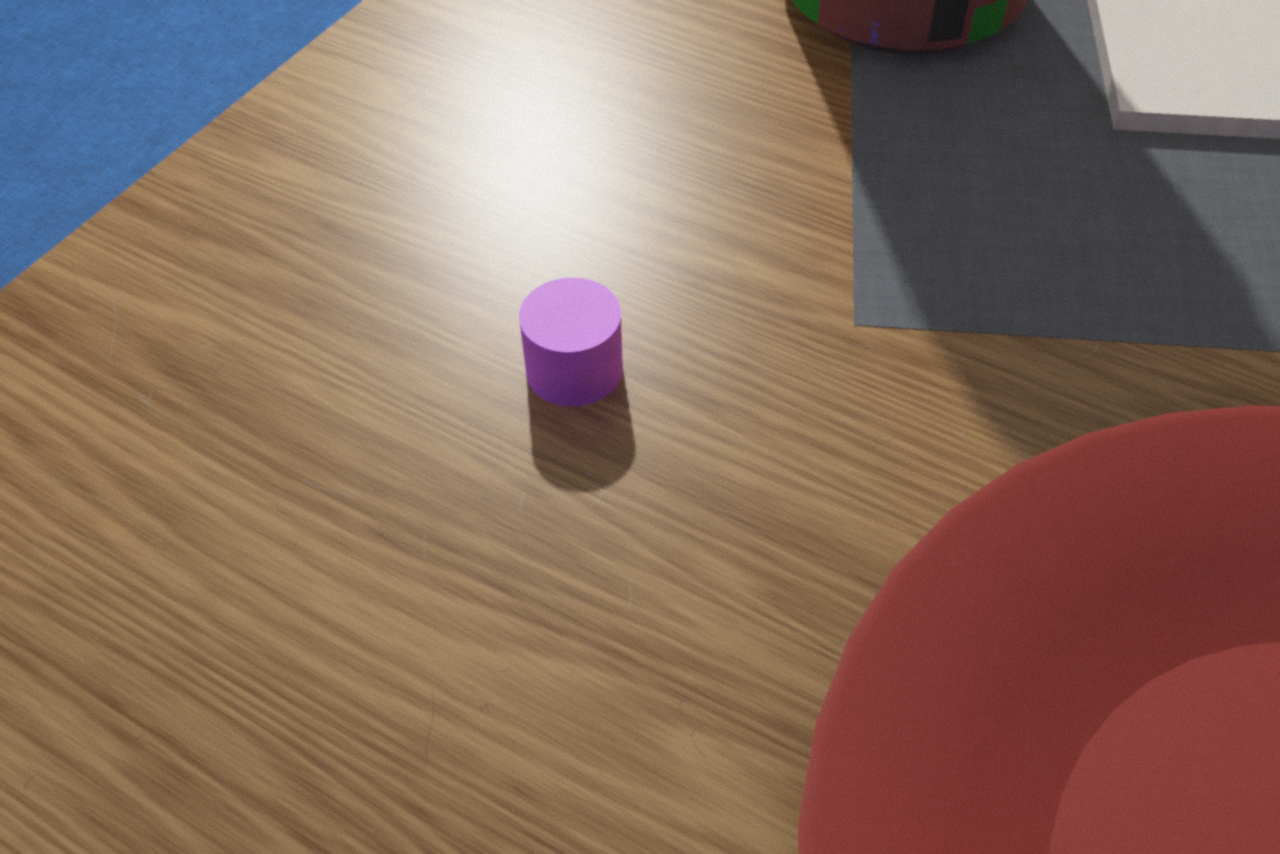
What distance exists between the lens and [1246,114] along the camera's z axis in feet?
1.194

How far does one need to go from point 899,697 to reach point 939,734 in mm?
10

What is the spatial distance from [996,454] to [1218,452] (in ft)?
0.159

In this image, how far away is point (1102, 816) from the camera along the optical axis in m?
0.238

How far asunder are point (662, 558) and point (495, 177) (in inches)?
5.45

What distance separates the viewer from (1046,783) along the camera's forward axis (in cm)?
24.1

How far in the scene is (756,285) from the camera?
33.3 cm

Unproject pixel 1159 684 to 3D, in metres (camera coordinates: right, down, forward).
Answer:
(0.106, 0.053, 0.255)

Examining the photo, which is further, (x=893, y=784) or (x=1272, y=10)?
(x=1272, y=10)

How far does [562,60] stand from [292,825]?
0.822 feet

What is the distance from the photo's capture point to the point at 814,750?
0.742ft

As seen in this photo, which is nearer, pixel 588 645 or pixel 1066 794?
pixel 1066 794

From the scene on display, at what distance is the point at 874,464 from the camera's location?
11.64 inches

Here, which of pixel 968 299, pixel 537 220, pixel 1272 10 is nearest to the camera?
pixel 968 299

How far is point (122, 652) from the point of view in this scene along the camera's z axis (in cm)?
26.7

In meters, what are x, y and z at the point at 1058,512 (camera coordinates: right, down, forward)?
(0.088, 0.018, 0.263)

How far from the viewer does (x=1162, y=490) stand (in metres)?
0.268
